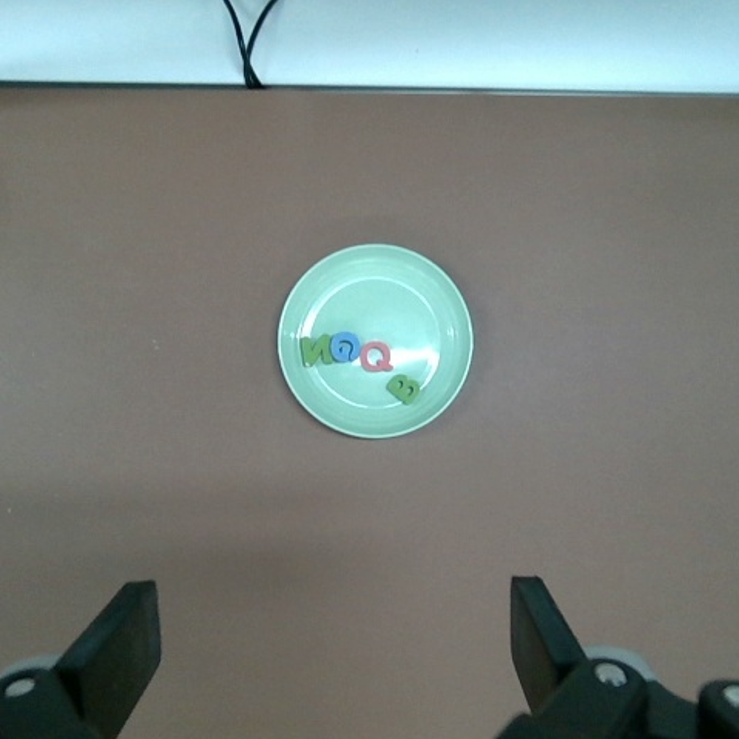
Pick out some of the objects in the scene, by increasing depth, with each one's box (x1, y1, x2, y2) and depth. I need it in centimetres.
- green letter: [386, 375, 421, 404], 62.2 cm
- blue letter: [330, 332, 361, 363], 62.4 cm
- green letter: [301, 335, 333, 367], 62.4 cm
- green plate: [278, 244, 474, 438], 63.0 cm

